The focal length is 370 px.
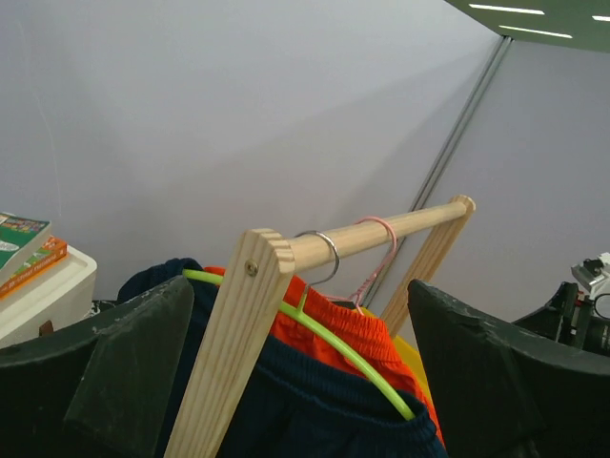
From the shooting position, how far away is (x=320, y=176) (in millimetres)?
1004

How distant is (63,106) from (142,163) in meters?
0.173

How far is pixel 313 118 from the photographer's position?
90.0cm

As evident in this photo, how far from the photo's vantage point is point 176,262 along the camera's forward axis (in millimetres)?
403

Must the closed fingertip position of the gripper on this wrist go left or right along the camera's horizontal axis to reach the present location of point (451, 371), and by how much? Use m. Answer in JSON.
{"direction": "right", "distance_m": 0.040}

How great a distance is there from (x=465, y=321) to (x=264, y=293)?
17.5 centimetres

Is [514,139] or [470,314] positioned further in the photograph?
[514,139]

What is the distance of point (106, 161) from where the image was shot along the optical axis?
76.3 centimetres

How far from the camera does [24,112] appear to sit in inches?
25.91

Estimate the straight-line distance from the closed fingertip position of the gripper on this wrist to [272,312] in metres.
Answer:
0.129

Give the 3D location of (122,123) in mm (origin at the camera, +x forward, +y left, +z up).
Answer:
(736, 367, 217)

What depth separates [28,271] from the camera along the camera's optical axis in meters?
0.551

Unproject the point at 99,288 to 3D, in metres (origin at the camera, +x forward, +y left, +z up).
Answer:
(0.925, 0.519, -0.141)

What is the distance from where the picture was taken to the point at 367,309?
4.487 feet

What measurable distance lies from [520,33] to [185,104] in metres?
0.826

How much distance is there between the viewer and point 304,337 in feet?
1.516

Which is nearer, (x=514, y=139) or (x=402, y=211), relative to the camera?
(x=514, y=139)

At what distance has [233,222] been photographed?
97.5 cm

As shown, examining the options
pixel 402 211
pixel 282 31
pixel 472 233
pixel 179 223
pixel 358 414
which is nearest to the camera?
pixel 358 414

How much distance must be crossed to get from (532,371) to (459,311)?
40 mm

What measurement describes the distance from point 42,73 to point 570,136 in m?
1.097

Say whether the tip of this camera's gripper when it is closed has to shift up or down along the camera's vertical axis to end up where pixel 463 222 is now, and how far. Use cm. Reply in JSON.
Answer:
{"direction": "up", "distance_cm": 3.7}

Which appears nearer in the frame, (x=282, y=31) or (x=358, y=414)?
(x=358, y=414)

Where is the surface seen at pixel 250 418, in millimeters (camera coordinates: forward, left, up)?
(372, 57, -187)

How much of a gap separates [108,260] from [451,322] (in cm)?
94.4

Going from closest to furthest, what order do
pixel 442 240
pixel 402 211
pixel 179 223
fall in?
pixel 442 240 < pixel 179 223 < pixel 402 211

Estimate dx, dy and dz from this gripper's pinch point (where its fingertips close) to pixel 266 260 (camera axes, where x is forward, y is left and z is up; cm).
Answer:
(10.4, 2.5, 0.0)
